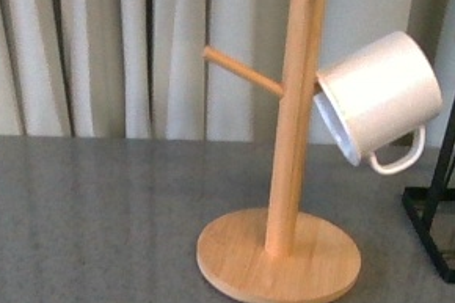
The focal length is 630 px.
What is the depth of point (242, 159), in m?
0.665
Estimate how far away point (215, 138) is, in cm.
70.3
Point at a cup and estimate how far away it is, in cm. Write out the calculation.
Location: (380, 94)
Endpoints: (334, 136), (435, 79)
Size in the image = √((435 - 334)² + (136 - 79)²) = 116 px
True size ≈ 8.0 cm
Depth = focal length × true size / size in the image = 630 × 8.0 / 116 = 43.4 cm
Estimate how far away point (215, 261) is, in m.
0.475
